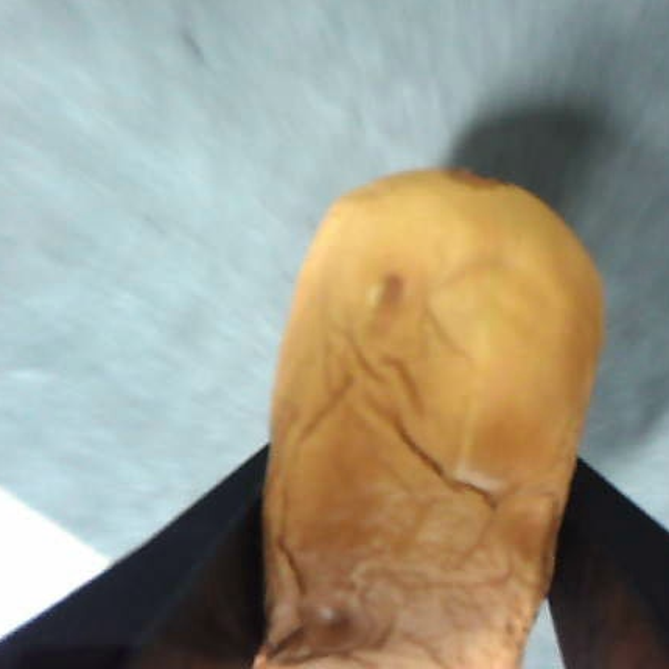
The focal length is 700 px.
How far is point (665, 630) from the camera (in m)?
0.07
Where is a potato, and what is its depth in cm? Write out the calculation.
Pixel: (430, 406)
Opposite edges: (272, 402), (574, 465)
Size in the image = √((574 − 272)² + (465 − 402)²) = 309 px
Real size ≈ 4.3 cm
Depth = focal length × real size / size in the image = 700 × 4.3 / 309 = 9.7 cm
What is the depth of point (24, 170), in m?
0.18
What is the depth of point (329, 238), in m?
0.10
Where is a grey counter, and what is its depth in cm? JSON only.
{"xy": [81, 156], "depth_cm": 17.0}
